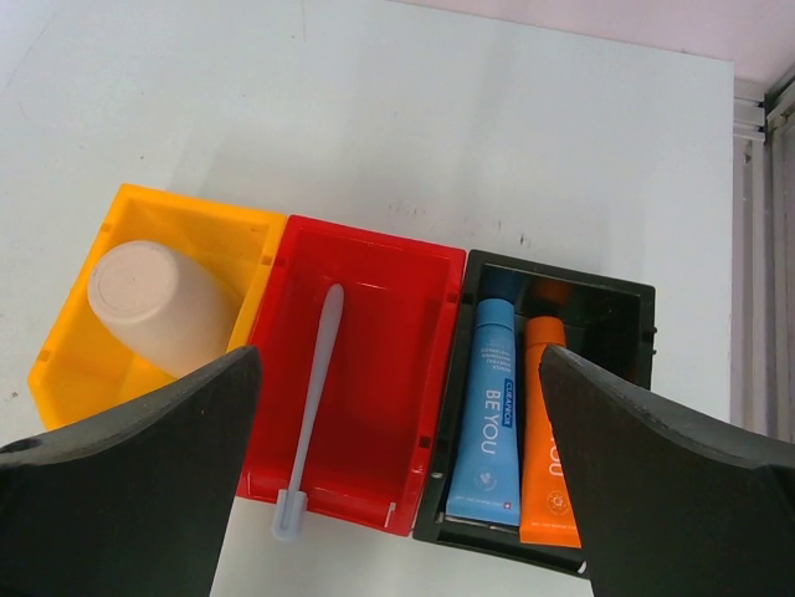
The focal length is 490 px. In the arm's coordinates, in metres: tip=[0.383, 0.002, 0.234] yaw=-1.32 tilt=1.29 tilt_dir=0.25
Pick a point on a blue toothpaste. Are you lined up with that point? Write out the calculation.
Blue toothpaste: pixel (485, 488)
Spot straight below the gripper: (400, 441)
Error right in the image ≈ 0.051 m
Error up in the image ≈ -0.034 m
Image right, in the arm's axes = (cos(yaw), sin(yaw)) = (cos(-1.32), sin(-1.32)) = (0.248, -0.969)
Image up, in the arm's axes = (-sin(yaw), cos(yaw)) = (0.969, 0.248)
Move = error right · image right + error up · image up = 0.051 · (0.248, -0.969) + (-0.034) · (0.969, 0.248) = (-0.020, -0.058) m
Goal = tip + move = (0.383, 0.002) + (-0.020, -0.058) = (0.363, -0.056) m
Length of the move = √((-0.020)² + (-0.058)²) = 0.061 m
Lined up (within 0.02 m)? 0.061 ≥ 0.02, so no
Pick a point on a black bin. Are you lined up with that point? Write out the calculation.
Black bin: pixel (605, 314)
Spot straight below the gripper: (400, 441)
Error right in the image ≈ 0.142 m
Error up in the image ≈ 0.078 m
Image right, in the arm's axes = (cos(yaw), sin(yaw)) = (cos(-1.32), sin(-1.32)) = (0.248, -0.969)
Image up, in the arm's axes = (-sin(yaw), cos(yaw)) = (0.969, 0.248)
Move = error right · image right + error up · image up = 0.142 · (0.248, -0.969) + 0.078 · (0.969, 0.248) = (0.111, -0.118) m
Goal = tip + move = (0.383, 0.002) + (0.111, -0.118) = (0.494, -0.116) m
Length of the move = √(0.111² + (-0.118)²) = 0.162 m
Lined up (within 0.02 m)? 0.162 ≥ 0.02, so no
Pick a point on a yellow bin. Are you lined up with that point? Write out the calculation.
Yellow bin: pixel (83, 373)
Spot straight below the gripper: (400, 441)
Error right in the image ≈ -0.210 m
Error up in the image ≈ 0.037 m
Image right, in the arm's axes = (cos(yaw), sin(yaw)) = (cos(-1.32), sin(-1.32)) = (0.248, -0.969)
Image up, in the arm's axes = (-sin(yaw), cos(yaw)) = (0.969, 0.248)
Move = error right · image right + error up · image up = -0.210 · (0.248, -0.969) + 0.037 · (0.969, 0.248) = (-0.016, 0.213) m
Goal = tip + move = (0.383, 0.002) + (-0.016, 0.213) = (0.367, 0.215) m
Length of the move = √((-0.016)² + 0.213²) = 0.214 m
Lined up (within 0.02 m)? 0.214 ≥ 0.02, so no
